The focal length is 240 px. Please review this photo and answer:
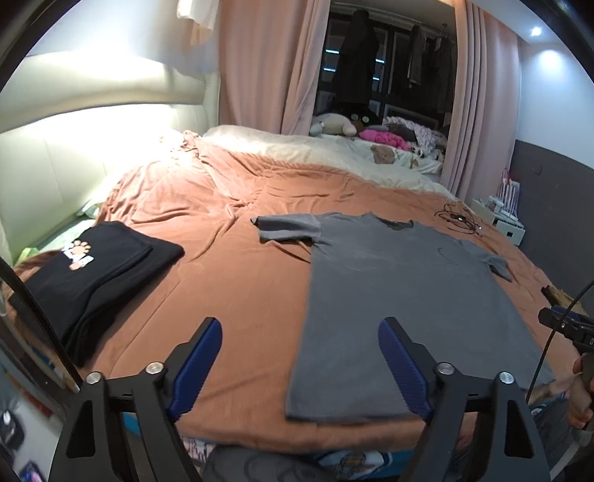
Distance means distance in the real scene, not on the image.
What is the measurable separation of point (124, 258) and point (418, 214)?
967mm

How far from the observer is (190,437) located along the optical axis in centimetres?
16.5

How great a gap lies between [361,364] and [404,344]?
22.0 cm

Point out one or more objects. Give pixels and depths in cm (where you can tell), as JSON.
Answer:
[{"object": "folded black garment", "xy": [92, 269]}, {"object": "grey T-shirt", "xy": [404, 292], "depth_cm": 43.0}, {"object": "orange bed cover", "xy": [235, 280], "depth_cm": 41.2}, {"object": "padded headboard", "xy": [65, 158]}]

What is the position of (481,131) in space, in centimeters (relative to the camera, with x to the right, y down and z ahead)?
(145.4, -89.6, 130.2)

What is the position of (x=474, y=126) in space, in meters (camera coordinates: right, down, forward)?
(1.363, -0.912, 1.292)

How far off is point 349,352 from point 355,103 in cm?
214.2

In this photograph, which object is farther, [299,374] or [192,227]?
[192,227]

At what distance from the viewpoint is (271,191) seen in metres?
0.884

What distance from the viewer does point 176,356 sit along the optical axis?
0.073 m

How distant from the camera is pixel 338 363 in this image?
26.4cm

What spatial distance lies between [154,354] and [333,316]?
0.876 ft

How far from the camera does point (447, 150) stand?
1.469m

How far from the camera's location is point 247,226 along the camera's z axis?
0.609 meters

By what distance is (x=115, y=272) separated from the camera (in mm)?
311

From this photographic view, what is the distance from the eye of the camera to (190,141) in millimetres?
869

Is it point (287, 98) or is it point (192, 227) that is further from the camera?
point (287, 98)

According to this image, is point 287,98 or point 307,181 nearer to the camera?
point 307,181
